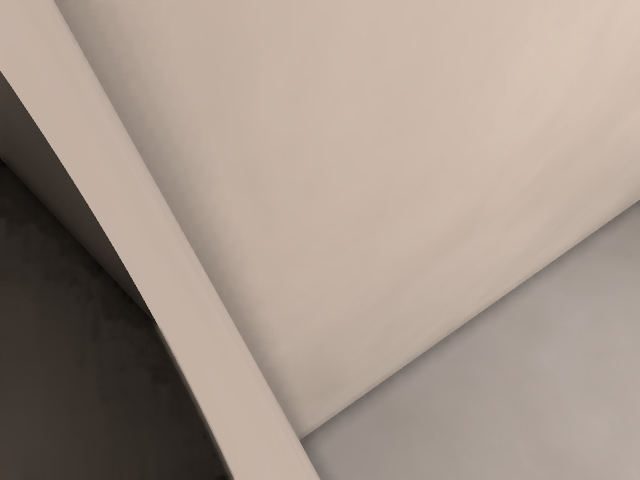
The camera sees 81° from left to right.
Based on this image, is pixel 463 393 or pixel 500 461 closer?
pixel 500 461

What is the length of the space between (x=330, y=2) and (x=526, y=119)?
333mm

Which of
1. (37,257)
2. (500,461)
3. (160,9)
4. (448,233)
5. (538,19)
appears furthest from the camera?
(500,461)

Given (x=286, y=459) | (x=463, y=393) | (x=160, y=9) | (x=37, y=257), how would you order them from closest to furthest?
1. (x=286, y=459)
2. (x=160, y=9)
3. (x=37, y=257)
4. (x=463, y=393)

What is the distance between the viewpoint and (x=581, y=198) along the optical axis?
2.774 ft

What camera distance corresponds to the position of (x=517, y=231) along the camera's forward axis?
74.2 cm

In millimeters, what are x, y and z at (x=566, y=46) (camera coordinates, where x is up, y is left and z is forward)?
(201, -256, 390)

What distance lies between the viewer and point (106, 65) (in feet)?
0.59

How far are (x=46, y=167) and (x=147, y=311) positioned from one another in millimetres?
208

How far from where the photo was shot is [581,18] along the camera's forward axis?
371 millimetres

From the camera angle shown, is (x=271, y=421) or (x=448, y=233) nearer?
(x=271, y=421)

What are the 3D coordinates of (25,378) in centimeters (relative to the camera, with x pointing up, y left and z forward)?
(-5.7, 12.0, 15.3)

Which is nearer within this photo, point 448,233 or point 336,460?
point 448,233

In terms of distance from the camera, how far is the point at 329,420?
93.0cm

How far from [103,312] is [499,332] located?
3.354ft

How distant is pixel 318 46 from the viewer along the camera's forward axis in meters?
0.23

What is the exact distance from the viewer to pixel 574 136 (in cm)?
57.1

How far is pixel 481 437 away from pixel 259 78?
0.96 metres

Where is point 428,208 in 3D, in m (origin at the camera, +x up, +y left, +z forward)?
(0.039, -0.134, 0.463)

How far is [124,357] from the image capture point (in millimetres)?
282

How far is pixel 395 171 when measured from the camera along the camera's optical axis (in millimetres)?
371

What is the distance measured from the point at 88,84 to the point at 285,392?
62.1 cm

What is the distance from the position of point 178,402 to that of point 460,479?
0.76 metres
